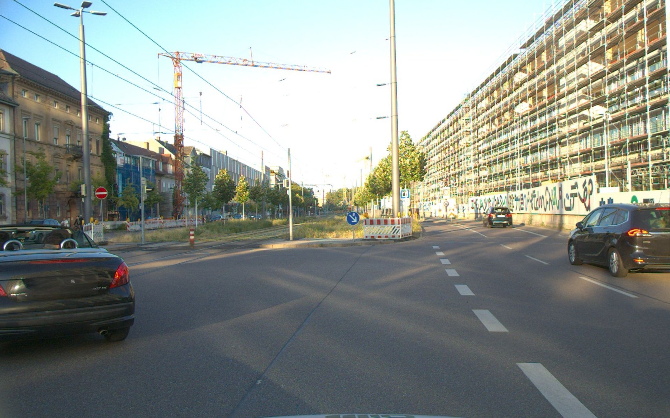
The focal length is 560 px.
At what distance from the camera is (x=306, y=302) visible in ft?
30.9

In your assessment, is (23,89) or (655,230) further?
(23,89)

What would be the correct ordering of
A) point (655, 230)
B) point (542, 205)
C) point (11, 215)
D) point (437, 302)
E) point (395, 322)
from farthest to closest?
point (11, 215) → point (542, 205) → point (655, 230) → point (437, 302) → point (395, 322)

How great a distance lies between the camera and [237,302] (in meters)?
9.54

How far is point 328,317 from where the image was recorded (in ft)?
26.9

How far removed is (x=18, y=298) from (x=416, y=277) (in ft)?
29.0

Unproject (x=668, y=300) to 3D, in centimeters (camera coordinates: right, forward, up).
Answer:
(551, 947, -151)

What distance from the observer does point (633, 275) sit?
40.0 ft

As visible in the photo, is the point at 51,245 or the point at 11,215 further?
the point at 11,215

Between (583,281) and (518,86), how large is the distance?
215 feet

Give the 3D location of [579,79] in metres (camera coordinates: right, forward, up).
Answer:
(24.07, 56.72, 12.08)

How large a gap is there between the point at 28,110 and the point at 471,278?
57.0 meters

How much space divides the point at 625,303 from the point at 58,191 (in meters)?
63.7

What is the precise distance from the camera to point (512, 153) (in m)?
76.8

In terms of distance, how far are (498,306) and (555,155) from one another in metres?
54.3

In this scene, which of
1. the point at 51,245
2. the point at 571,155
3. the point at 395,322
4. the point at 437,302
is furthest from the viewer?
the point at 571,155

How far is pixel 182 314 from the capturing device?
847 cm

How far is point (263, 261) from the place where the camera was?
17.6 meters

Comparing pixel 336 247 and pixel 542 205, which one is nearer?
pixel 336 247

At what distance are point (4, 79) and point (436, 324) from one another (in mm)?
58207

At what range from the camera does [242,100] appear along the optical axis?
2944cm

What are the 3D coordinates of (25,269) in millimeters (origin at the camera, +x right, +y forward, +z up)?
(-3155, 5646, -613)

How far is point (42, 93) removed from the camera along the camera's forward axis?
5915cm
